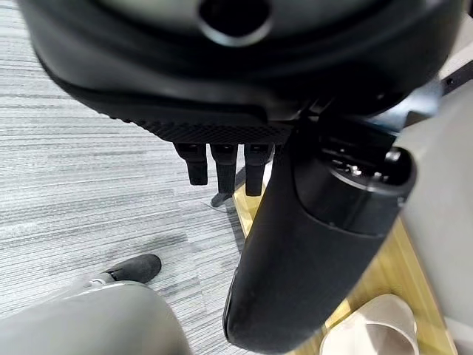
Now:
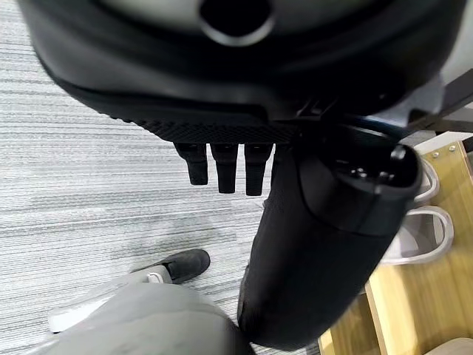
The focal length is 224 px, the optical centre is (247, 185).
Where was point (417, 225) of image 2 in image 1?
hidden
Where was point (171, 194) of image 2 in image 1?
[115, 201]
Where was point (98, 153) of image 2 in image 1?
[28, 165]
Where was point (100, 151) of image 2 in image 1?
[29, 163]
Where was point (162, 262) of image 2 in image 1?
[109, 271]
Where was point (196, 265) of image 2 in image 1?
[145, 271]
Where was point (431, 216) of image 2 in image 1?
hidden
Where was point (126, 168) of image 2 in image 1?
[61, 179]
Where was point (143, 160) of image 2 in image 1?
[79, 169]
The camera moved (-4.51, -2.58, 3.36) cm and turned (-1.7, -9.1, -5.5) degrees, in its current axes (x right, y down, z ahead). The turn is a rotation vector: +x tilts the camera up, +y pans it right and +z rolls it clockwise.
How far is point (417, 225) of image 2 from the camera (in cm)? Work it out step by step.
Match in image 1: hidden, so can't triangulate
Estimated depth ≈ 36.5 cm
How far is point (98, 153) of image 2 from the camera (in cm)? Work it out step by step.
Match in image 1: (28, 165)
Lens distortion: small
Without the rotation = (28, 165) rotated by (1.7, 9.1, 5.5) degrees = (91, 144)
Disparity in y = 144 - 153 = -9 px, too small to triangulate
Estimated depth ≈ 53.8 cm
